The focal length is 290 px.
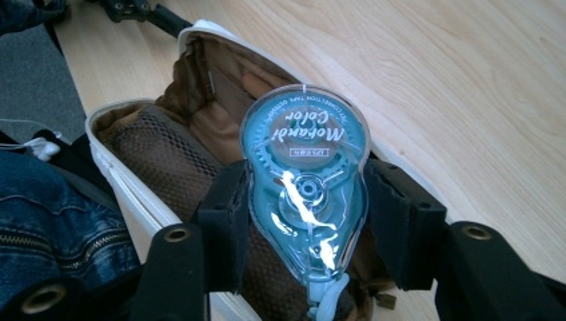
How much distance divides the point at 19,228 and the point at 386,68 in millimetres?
326

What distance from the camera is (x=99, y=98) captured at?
0.29 metres

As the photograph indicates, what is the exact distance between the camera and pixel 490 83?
264 millimetres

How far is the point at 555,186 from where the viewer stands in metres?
0.23

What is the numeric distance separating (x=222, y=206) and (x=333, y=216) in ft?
0.12

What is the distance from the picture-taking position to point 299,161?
94 mm

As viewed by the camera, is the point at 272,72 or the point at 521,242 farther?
the point at 521,242

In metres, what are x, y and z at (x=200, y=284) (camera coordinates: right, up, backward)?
(-0.015, -0.023, -0.053)

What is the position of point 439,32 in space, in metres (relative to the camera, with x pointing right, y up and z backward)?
(0.156, 0.126, -0.286)

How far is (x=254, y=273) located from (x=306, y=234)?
9.4cm

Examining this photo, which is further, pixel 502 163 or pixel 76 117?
pixel 76 117

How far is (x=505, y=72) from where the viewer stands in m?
0.27

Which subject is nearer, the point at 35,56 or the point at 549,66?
the point at 549,66

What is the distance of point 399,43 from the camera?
11.19 inches

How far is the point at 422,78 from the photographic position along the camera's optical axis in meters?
0.27

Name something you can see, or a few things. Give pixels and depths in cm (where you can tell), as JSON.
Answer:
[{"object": "clear blue correction tape dispenser", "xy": [305, 181]}, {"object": "denim sleeve", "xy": [60, 221], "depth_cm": 25.9}, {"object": "open white pencil case", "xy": [134, 181], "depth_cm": 15.7}]

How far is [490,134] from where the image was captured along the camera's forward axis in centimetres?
24.9

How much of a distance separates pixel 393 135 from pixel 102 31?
1.062 feet
